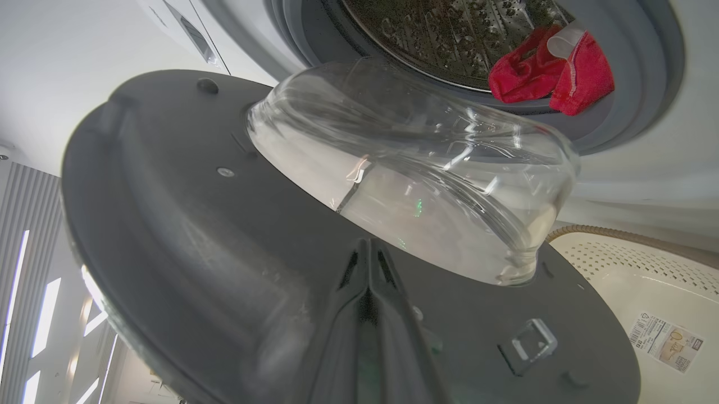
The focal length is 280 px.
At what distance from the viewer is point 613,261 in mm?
428

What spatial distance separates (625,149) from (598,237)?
0.221 m

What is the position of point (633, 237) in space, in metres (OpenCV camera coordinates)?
(0.383, 0.054, 0.366)

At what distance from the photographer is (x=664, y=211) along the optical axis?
0.972 feet

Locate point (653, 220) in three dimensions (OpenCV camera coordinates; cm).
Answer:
(37.8, 2.8, 33.4)

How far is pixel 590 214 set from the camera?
1.466ft

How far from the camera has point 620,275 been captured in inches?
17.41

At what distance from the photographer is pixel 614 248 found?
0.408m

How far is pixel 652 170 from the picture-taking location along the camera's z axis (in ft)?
0.841

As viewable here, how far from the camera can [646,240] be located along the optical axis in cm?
35.2

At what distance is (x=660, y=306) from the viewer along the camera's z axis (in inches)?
15.98
